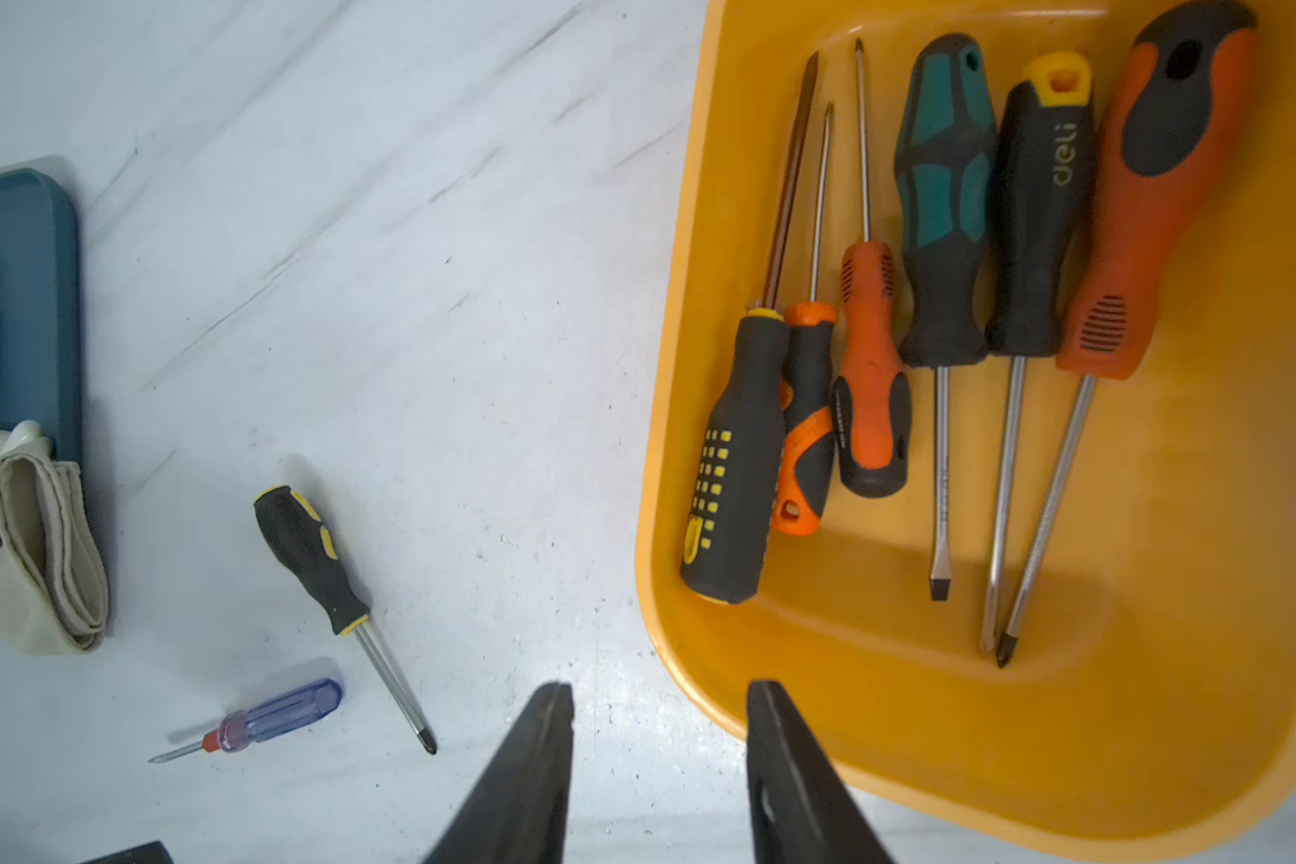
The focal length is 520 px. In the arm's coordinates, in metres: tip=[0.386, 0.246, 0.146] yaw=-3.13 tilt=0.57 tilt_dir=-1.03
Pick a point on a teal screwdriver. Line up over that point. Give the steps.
Teal screwdriver: pixel (946, 142)
Spot straight below the gripper: (738, 586)
Gap right in the picture ≈ 0.063 m
Gap up in the picture ≈ 0.132 m
Picture right, in the arm's axes = (cos(yaw), sin(yaw)) = (cos(-3.13), sin(-3.13)) = (-1.000, -0.012)
Picture up, in the arm's axes = (-sin(yaw), cos(yaw)) = (0.012, -1.000)
Move = gap right × picture right + gap up × picture up = 0.063 × (-1.000, -0.012) + 0.132 × (0.012, -1.000) = (-0.061, -0.133) m
Target = tip + move = (0.386, 0.246) + (-0.061, -0.133) = (0.325, 0.113) m
Distance to move = √((-0.061)² + (-0.133)²) = 0.146 m
Lined up to begin with (within 0.02 m)? 0.146 ≥ 0.02, so no
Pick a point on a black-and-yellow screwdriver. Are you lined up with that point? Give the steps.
Black-and-yellow screwdriver: pixel (733, 498)
Spot straight below the gripper: (738, 586)
Gap right in the picture ≈ -0.002 m
Gap up in the picture ≈ 0.026 m
Picture right, in the arm's axes = (cos(yaw), sin(yaw)) = (cos(-3.13), sin(-3.13)) = (-1.000, -0.012)
Picture up, in the arm's axes = (-sin(yaw), cos(yaw)) = (0.012, -1.000)
Move = gap right × picture right + gap up × picture up = -0.002 × (-1.000, -0.012) + 0.026 × (0.012, -1.000) = (0.002, -0.026) m
Target = tip + move = (0.386, 0.246) + (0.002, -0.026) = (0.388, 0.220) m
Distance to move = √(0.002² + (-0.026)²) = 0.026 m
Lined up (within 0.02 m)? 0.026 ≥ 0.02, so no
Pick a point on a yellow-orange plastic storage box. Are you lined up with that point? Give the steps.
Yellow-orange plastic storage box: pixel (1143, 735)
Spot straight below the gripper: (738, 586)
Gap right in the picture ≈ 0.111 m
Gap up in the picture ≈ -0.030 m
Picture right, in the arm's axes = (cos(yaw), sin(yaw)) = (cos(-3.13), sin(-3.13)) = (-1.000, -0.012)
Picture up, in the arm's axes = (-sin(yaw), cos(yaw)) = (0.012, -1.000)
Move = gap right × picture right + gap up × picture up = 0.111 × (-1.000, -0.012) + (-0.030) × (0.012, -1.000) = (-0.111, 0.029) m
Target = tip + move = (0.386, 0.246) + (-0.111, 0.029) = (0.275, 0.275) m
Distance to move = √((-0.111)² + 0.029²) = 0.115 m
Lined up (within 0.02 m)? 0.115 ≥ 0.02, so no
